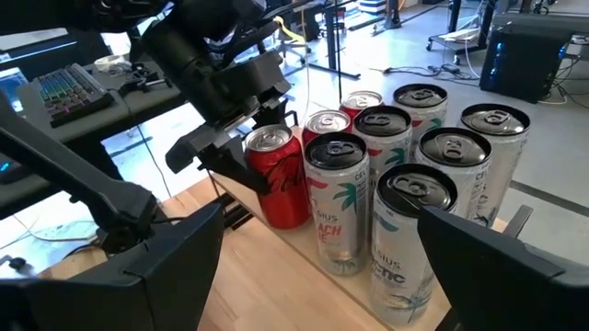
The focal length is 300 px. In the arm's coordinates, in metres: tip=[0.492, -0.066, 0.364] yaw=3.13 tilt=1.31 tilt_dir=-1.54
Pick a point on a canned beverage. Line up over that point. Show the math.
Canned beverage: pixel (336, 157)
Spot straight below the gripper: (344, 314)
Offset right in the picture ≈ 0.008 m (as if seen from straight overhead; perspective puts the point's pixel left of the landing spot)
Offset up in the picture ≈ 0.132 m
Picture right, in the arm's axes = (cos(yaw), sin(yaw)) = (cos(3.13), sin(3.13)) = (-1.000, 0.012)
Picture up, in the arm's axes = (-sin(yaw), cos(yaw)) = (-0.012, -1.000)
Move = offset right × picture right + offset up × picture up = 0.008 × (-1.000, 0.012) + 0.132 × (-0.012, -1.000) = (-0.010, -0.132) m
Target = tip + move = (0.492, -0.066) + (-0.010, -0.132) = (0.482, -0.198) m
Length of the move = √((-0.010)² + (-0.132)²) = 0.132 m
Lined up before the move (within 0.02 m)? 0.132 ≥ 0.02, so no
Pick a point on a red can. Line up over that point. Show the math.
Red can: pixel (272, 146)
Spot straight below the gripper: (344, 314)
Offset right in the picture ≈ -0.057 m
Offset up in the picture ≈ 0.200 m
Picture right, in the arm's axes = (cos(yaw), sin(yaw)) = (cos(3.13), sin(3.13)) = (-1.000, 0.012)
Picture up, in the arm's axes = (-sin(yaw), cos(yaw)) = (-0.012, -1.000)
Move = offset right × picture right + offset up × picture up = -0.057 × (-1.000, 0.012) + 0.200 × (-0.012, -1.000) = (0.055, -0.201) m
Target = tip + move = (0.492, -0.066) + (0.055, -0.201) = (0.547, -0.267) m
Length of the move = √(0.055² + (-0.201)²) = 0.208 m
Lined up before the move (within 0.02 m)? 0.208 ≥ 0.02, so no
